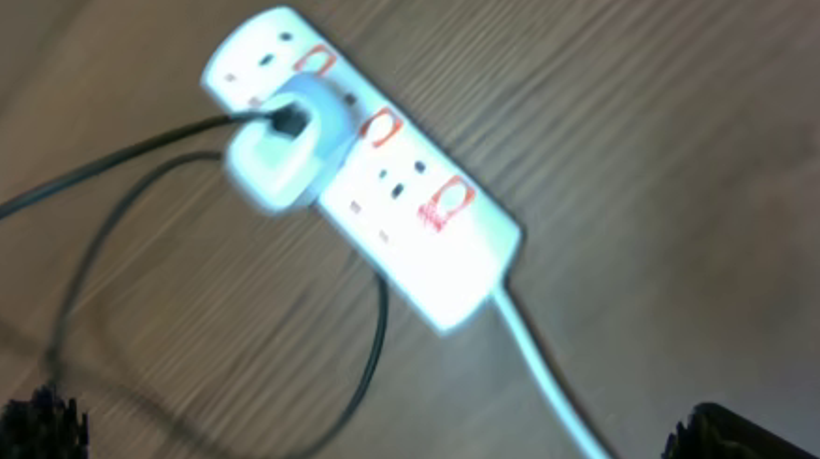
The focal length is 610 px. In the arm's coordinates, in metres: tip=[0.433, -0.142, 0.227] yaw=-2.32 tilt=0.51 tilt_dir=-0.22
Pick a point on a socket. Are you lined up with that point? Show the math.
Socket: pixel (406, 204)
Where the gripper would land: (513, 277)
Error right in the image ≈ -0.054 m
Error up in the image ≈ 0.039 m
Image right, in the arm's axes = (cos(yaw), sin(yaw)) = (cos(-2.32), sin(-2.32)) = (-0.681, -0.732)
Image up, in the arm's axes = (-sin(yaw), cos(yaw)) = (0.732, -0.681)
Move = error right × image right + error up × image up = -0.054 × (-0.681, -0.732) + 0.039 × (0.732, -0.681) = (0.065, 0.013) m
Target = tip + move = (0.433, -0.142) + (0.065, 0.013) = (0.498, -0.129) m
Length of the move = √(0.065² + 0.013²) = 0.066 m
Lined up (within 0.02 m)? 0.066 ≥ 0.02, so no
